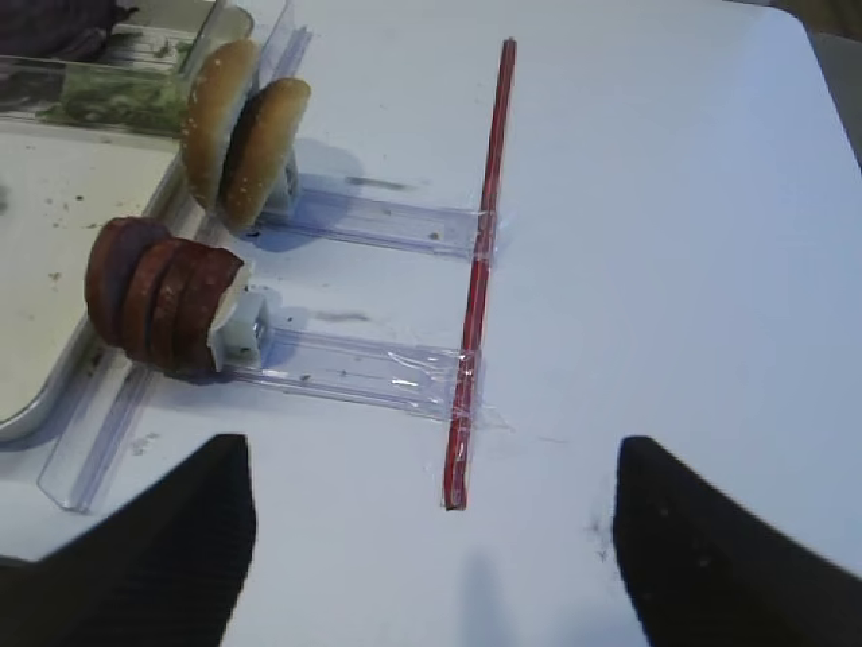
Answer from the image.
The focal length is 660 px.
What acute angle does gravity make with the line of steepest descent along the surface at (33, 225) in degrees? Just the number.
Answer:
90
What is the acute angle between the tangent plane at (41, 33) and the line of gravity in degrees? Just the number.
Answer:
68
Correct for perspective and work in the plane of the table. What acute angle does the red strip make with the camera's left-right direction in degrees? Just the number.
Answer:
82
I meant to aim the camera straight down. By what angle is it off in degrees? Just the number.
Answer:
35
